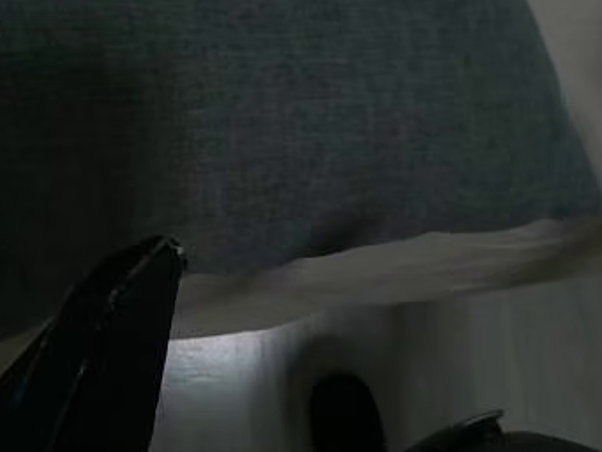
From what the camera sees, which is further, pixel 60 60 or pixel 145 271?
pixel 60 60

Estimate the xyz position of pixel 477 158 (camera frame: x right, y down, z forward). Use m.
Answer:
(0.054, -0.021, 0.218)

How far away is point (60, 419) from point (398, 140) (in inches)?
5.49

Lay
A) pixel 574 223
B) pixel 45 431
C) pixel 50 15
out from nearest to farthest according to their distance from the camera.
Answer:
1. pixel 45 431
2. pixel 50 15
3. pixel 574 223

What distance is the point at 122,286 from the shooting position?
0.089 metres

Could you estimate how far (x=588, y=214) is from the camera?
28.2cm

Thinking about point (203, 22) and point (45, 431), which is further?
point (203, 22)

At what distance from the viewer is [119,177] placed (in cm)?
16.5

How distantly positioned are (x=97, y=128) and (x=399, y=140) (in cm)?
8.0

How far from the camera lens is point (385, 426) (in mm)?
709

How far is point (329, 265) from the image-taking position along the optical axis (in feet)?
0.772

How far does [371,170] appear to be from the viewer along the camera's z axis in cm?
19.6

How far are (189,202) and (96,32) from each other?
0.044 meters

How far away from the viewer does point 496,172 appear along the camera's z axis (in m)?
0.228

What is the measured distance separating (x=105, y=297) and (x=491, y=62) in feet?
0.540

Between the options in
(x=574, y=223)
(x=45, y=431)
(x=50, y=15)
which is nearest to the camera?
(x=45, y=431)

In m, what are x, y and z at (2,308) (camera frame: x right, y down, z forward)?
(-0.066, 0.018, 0.165)

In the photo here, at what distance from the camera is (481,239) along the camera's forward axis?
263 millimetres

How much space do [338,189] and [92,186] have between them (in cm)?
6.4

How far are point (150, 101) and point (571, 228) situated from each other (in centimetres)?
19.0

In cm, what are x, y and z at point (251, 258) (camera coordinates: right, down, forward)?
(-1.3, 0.9, 19.6)

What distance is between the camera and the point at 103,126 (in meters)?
0.161

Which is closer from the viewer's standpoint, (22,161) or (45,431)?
(45,431)
